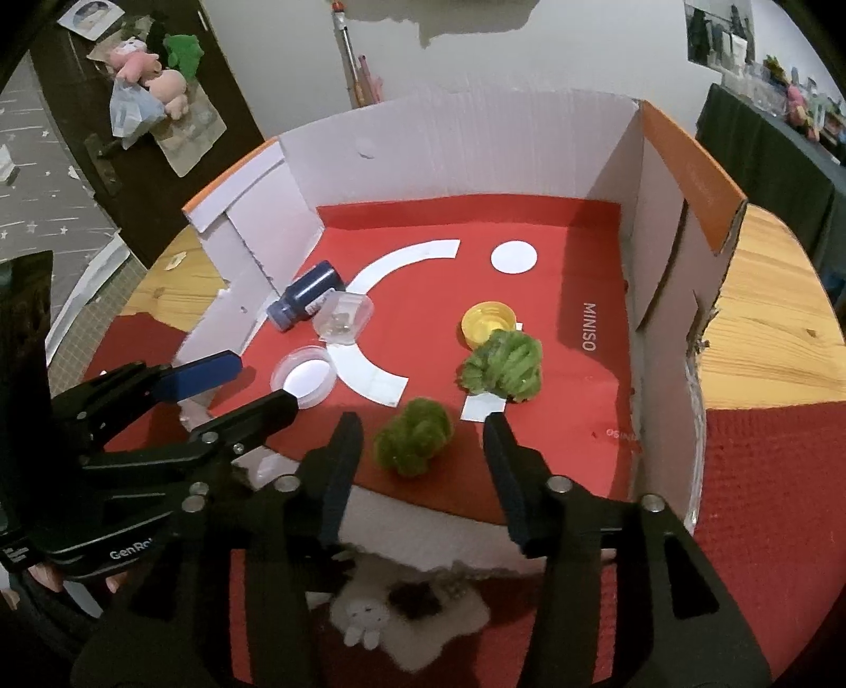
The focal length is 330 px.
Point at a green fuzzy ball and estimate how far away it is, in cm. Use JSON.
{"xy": [415, 445], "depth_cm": 12.8}
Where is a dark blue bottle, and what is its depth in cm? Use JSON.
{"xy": [307, 297], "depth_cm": 21.5}
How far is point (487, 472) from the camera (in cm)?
13.5
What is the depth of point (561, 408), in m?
0.143
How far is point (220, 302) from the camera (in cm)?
20.4
